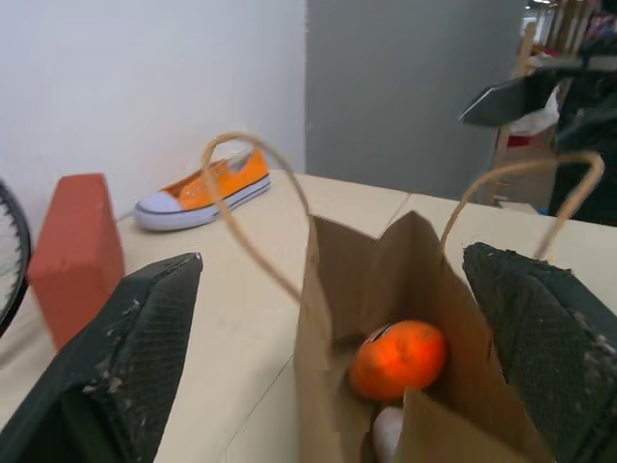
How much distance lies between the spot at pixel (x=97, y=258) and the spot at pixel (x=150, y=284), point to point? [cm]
26.9 centimeters.

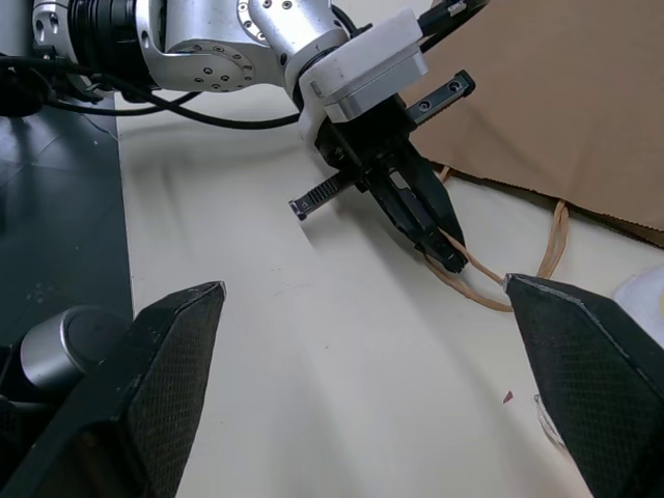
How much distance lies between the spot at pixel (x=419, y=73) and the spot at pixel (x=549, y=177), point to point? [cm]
12.2 centimeters.

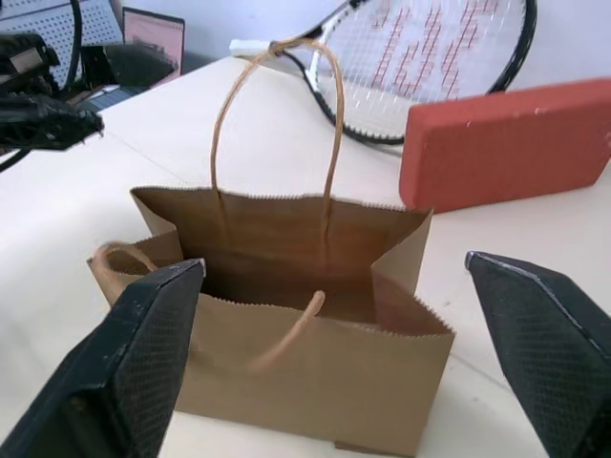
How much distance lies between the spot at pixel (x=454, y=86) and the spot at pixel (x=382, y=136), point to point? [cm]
10.8 centimeters.

